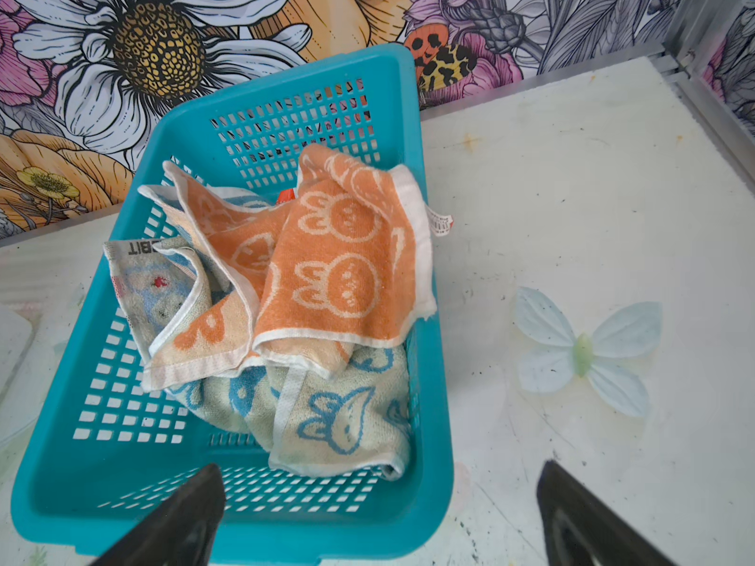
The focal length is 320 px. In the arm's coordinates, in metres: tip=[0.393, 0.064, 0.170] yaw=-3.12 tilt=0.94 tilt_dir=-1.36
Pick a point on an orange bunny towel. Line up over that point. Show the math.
Orange bunny towel: pixel (342, 255)
Spot straight below the gripper: (412, 473)
Offset right in the image ≈ -0.051 m
Offset up in the image ≈ 0.139 m
Image right, in the arm's axes = (cos(yaw), sin(yaw)) = (cos(-3.12), sin(-3.12)) = (-1.000, -0.022)
Image up, in the arm's axes = (-sin(yaw), cos(yaw)) = (0.022, -1.000)
Move = offset right × image right + offset up × image up = -0.051 × (-1.000, -0.022) + 0.139 × (0.022, -1.000) = (0.054, -0.138) m
New position = tip + move = (0.393, 0.064) + (0.054, -0.138) = (0.447, -0.074) m
Distance to move = √(0.054² + (-0.138)²) = 0.148 m
Lined up before the move (within 0.02 m)? 0.148 ≥ 0.02, so no
